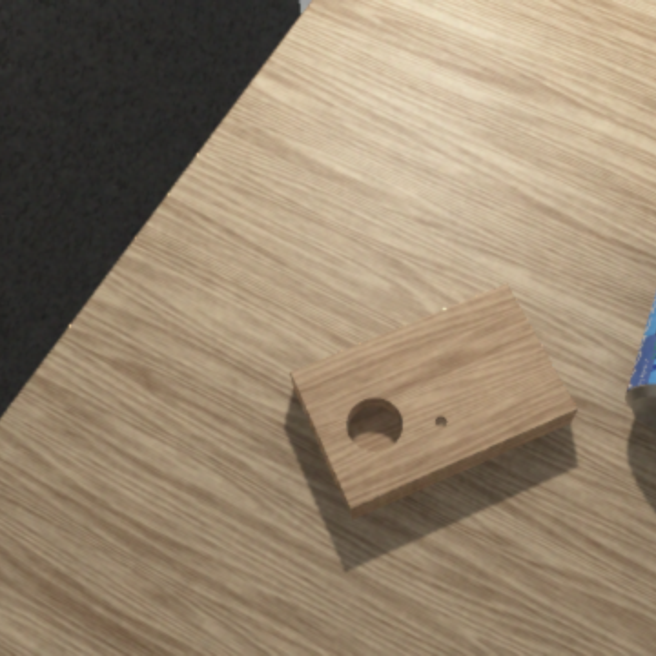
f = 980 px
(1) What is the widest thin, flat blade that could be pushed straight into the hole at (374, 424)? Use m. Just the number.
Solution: 0.029
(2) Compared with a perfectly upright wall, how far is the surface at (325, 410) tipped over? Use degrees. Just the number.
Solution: 90
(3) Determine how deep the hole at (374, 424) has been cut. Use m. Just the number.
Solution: 0.013
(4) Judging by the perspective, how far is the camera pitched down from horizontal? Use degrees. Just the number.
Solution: 65
